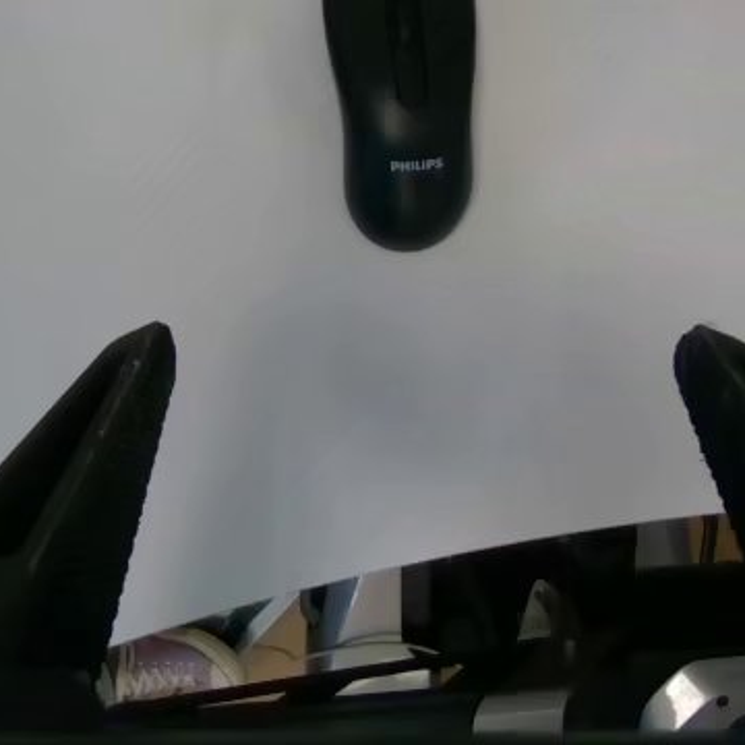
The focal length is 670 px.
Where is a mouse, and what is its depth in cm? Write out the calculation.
Position in the image: (402, 125)
Endpoints: (344, 126), (470, 126)
Size in pixels = 470 − 344 = 126 px
True size ≈ 4.9 cm
Distance from the camera = focal length × true size / size in pixels = 670 × 4.9 / 126 = 26.1 cm
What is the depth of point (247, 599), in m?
0.344
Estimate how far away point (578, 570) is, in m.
0.393
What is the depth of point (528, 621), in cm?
39.9
